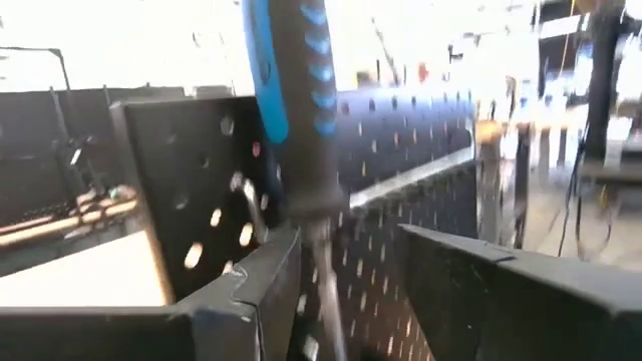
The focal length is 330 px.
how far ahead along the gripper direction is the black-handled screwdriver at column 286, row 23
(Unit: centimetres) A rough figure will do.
Approx. 3cm.
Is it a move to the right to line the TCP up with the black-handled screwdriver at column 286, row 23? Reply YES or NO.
NO
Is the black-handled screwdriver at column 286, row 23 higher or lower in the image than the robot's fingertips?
Higher.
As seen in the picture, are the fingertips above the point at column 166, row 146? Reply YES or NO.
NO.
